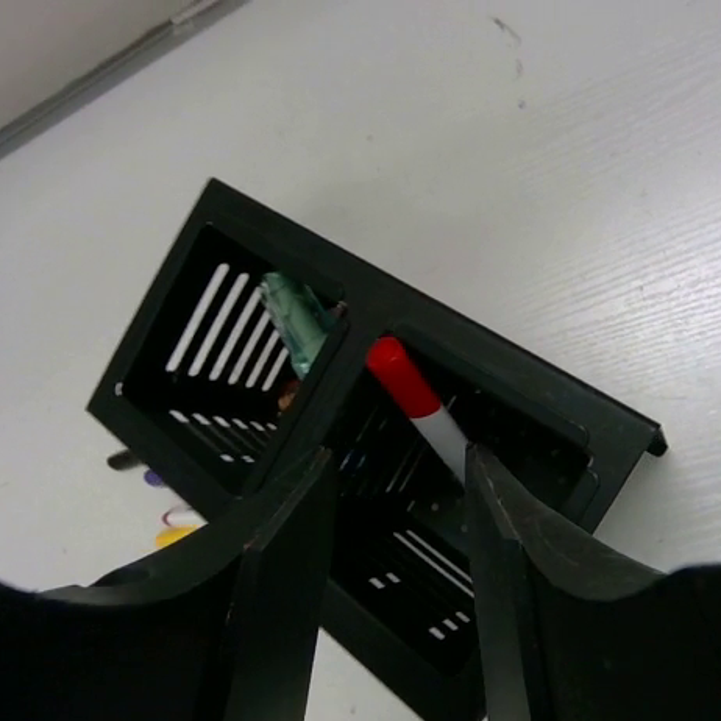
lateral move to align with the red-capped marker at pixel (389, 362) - Left: 0.4 cm.
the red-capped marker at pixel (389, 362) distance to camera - 19.2 cm.
